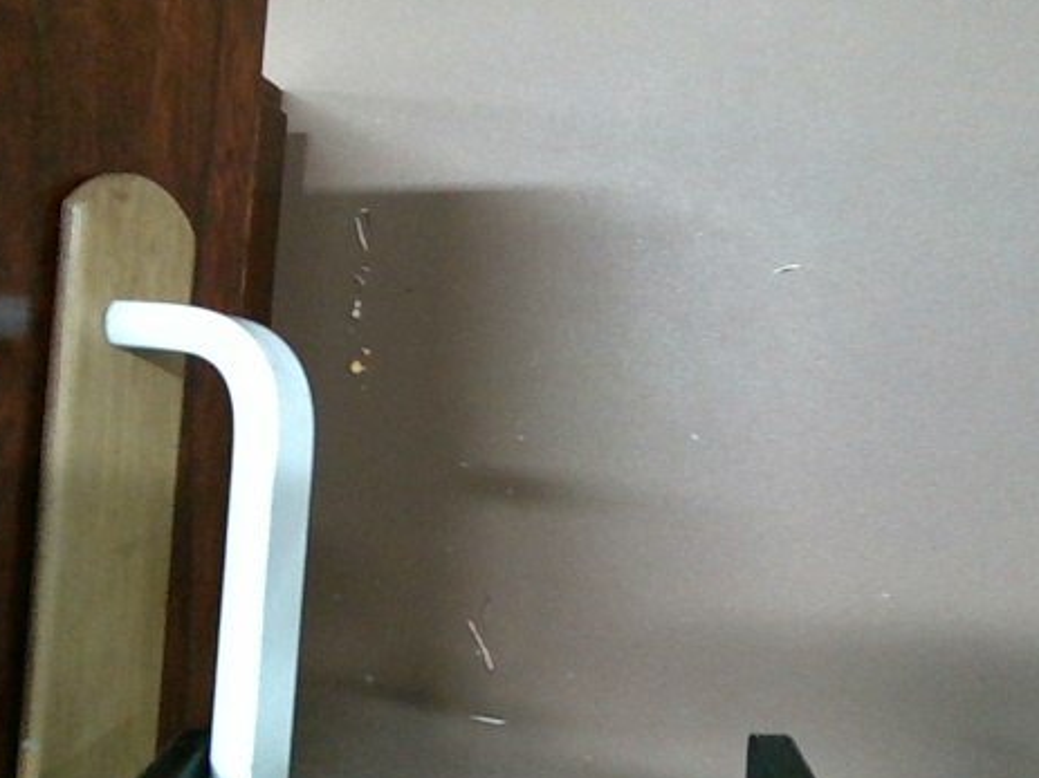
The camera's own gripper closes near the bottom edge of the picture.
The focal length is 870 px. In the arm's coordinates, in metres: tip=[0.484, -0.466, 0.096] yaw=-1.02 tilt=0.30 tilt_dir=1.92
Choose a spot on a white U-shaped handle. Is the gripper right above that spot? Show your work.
White U-shaped handle: at (261, 617)
Where the gripper would land: (617, 617)
Error right in the picture ≈ -0.025 m
Error up in the picture ≈ 0.033 m
Picture right, in the arm's axes = (cos(yaw), sin(yaw)) = (cos(-1.02), sin(-1.02)) = (0.523, -0.852)
Picture up, in the arm's axes = (-sin(yaw), cos(yaw)) = (0.852, 0.523)
Move = error right × picture right + error up × picture up = -0.025 × (0.523, -0.852) + 0.033 × (0.852, 0.523) = (0.015, 0.039) m
New position = tip + move = (0.484, -0.466) + (0.015, 0.039) = (0.499, -0.427) m
Length of the move = √(0.015² + 0.039²) = 0.042 m
Lined up (within 0.02 m)? 0.042 ≥ 0.02, so no
